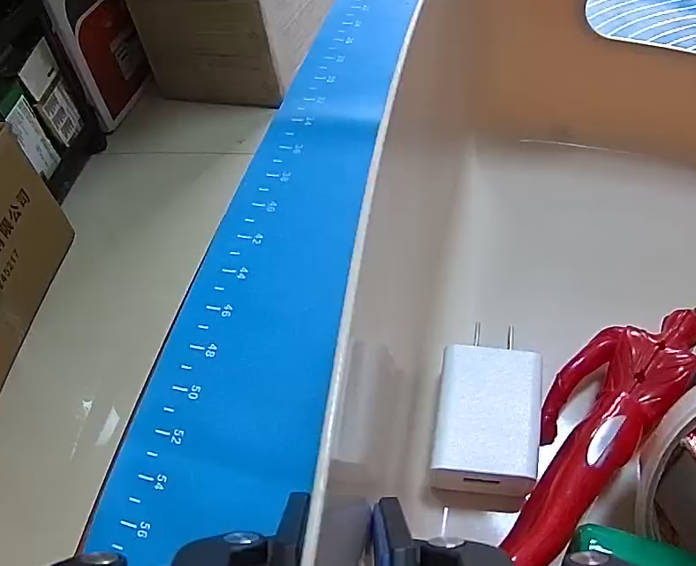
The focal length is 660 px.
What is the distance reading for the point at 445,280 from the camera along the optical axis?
258mm

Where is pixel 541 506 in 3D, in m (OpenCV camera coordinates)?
(0.058, 0.065, 0.181)

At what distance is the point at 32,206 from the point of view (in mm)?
837

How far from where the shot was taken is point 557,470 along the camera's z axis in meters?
0.187

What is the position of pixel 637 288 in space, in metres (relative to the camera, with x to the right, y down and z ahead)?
(0.121, 0.000, 0.258)

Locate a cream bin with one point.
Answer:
(409, 130)

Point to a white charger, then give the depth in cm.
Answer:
(488,417), 20.9 cm

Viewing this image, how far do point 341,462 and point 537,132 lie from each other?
23.9cm

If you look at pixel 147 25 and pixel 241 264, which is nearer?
pixel 241 264

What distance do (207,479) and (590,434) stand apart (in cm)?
13.6

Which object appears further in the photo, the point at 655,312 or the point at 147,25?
the point at 147,25

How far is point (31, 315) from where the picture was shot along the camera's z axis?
2.791 ft

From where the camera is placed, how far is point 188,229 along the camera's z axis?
3.038ft

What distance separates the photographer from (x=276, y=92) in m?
1.029

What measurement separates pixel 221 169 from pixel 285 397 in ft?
2.611

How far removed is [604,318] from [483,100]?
11.6 cm

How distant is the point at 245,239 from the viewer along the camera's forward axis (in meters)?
0.299

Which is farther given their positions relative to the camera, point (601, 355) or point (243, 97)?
point (243, 97)

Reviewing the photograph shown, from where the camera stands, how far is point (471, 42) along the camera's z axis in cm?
26.6
